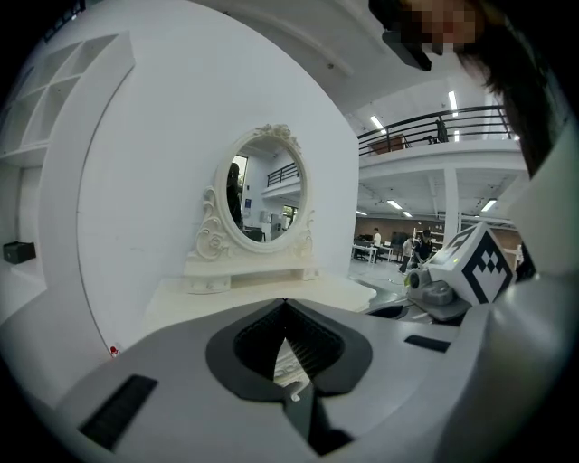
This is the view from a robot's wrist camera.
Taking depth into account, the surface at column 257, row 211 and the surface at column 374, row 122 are 5759 mm apart.
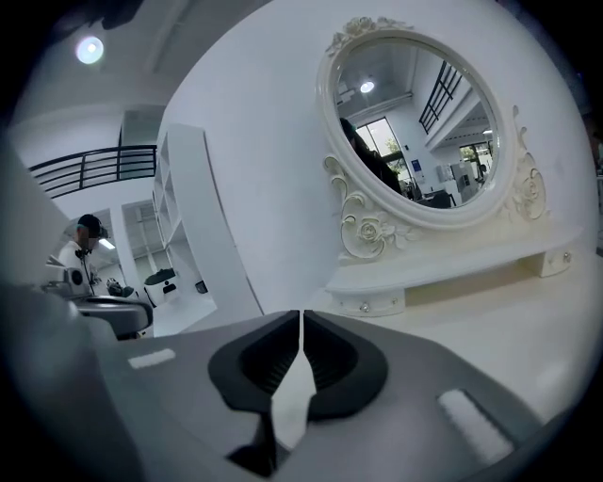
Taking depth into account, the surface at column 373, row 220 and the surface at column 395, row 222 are 57 mm apart.
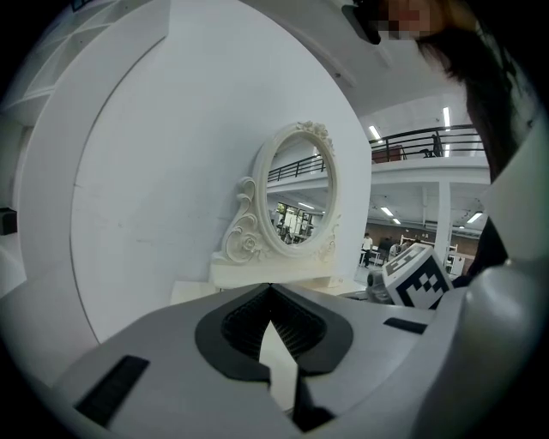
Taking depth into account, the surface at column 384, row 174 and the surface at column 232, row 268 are 3414 mm apart.
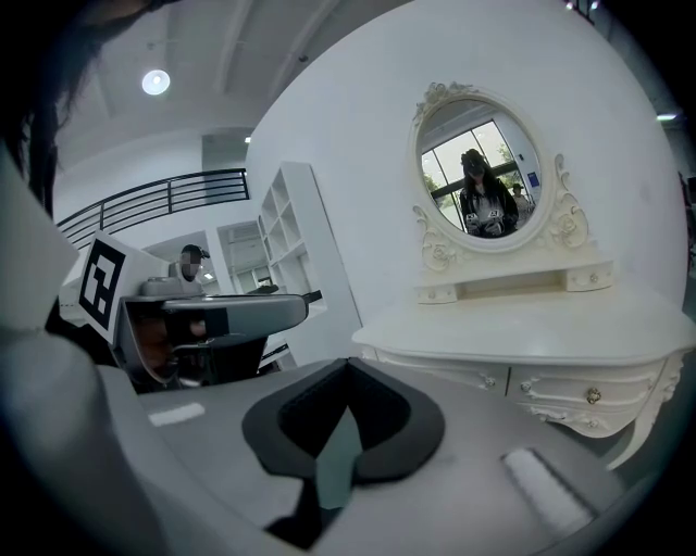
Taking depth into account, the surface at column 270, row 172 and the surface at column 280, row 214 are 1169 mm apart.
